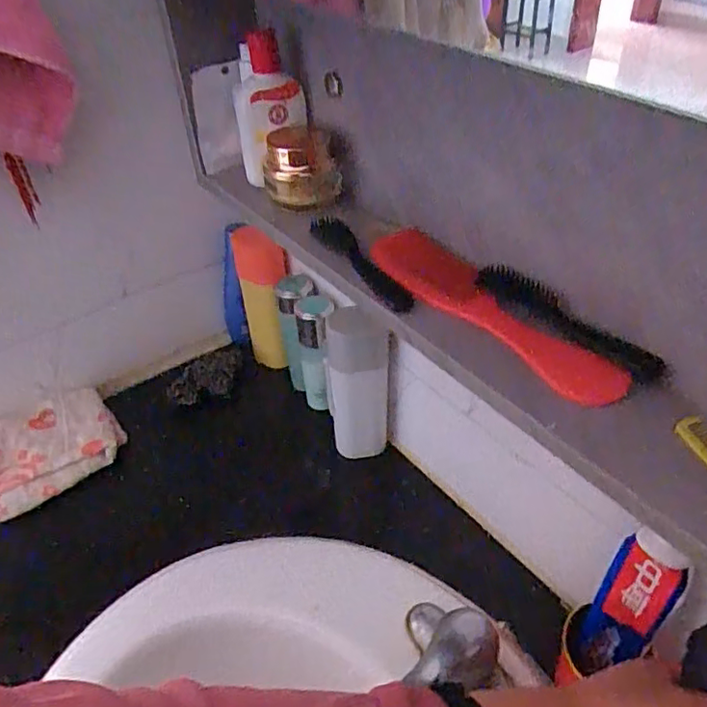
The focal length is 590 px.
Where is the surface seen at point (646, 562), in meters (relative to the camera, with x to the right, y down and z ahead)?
(0.211, 0.150, 0.423)

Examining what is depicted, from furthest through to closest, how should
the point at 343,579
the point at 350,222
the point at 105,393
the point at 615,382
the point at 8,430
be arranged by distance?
the point at 105,393, the point at 8,430, the point at 343,579, the point at 350,222, the point at 615,382

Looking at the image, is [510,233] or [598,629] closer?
[510,233]

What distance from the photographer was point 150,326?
32.39 inches

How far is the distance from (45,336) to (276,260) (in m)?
0.303

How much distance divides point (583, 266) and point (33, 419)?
2.117ft

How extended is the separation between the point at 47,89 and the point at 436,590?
596 millimetres

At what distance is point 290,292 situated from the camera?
71.9 centimetres

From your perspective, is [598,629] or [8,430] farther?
[8,430]

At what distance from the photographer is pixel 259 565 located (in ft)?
1.965

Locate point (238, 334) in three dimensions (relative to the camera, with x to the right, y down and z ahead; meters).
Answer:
(-0.170, -0.028, 0.884)

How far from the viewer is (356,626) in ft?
1.794

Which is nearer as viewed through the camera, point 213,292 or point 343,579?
point 343,579

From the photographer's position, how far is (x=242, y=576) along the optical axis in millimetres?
590

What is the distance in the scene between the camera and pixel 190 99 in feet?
1.926

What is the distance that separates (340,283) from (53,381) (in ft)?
1.634

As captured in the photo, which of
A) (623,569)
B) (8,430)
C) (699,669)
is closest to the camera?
(699,669)

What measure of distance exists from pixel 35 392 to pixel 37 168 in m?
0.290

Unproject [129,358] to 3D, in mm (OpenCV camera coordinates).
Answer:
(-300, 7, 805)

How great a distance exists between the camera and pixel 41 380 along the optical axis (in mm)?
758

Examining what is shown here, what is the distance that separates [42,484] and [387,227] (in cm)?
49.4

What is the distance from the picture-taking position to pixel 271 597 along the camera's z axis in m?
0.572

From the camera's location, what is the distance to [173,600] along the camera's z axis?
0.570m
